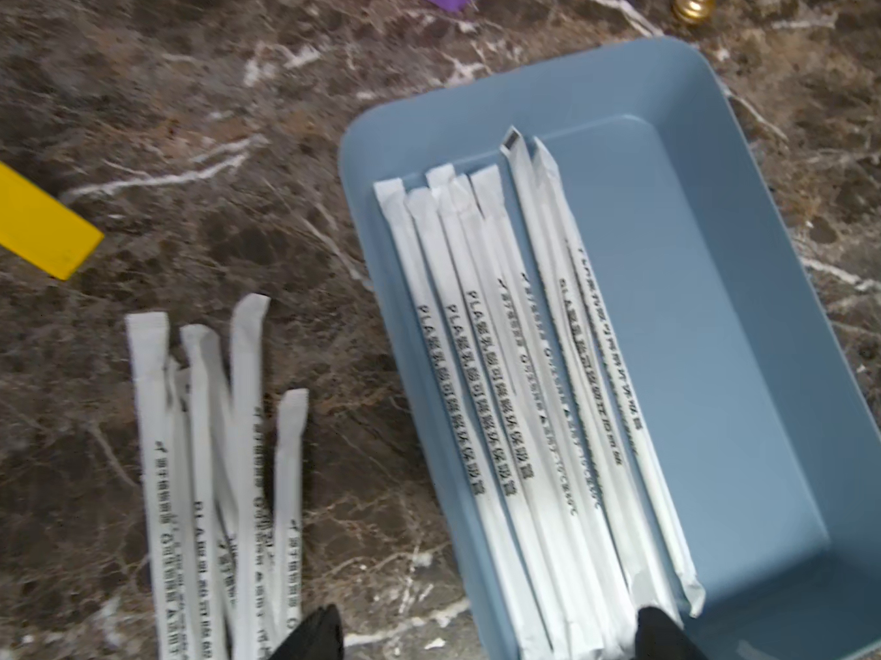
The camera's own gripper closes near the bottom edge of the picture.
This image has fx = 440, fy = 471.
wrist-cam fingertip alignment to the yellow block ... left 212 mm / up 66 mm
the storage box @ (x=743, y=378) left-right offset from the fingertips ... right 139 mm
fingertips to the storage box along approach axis ... 142 mm
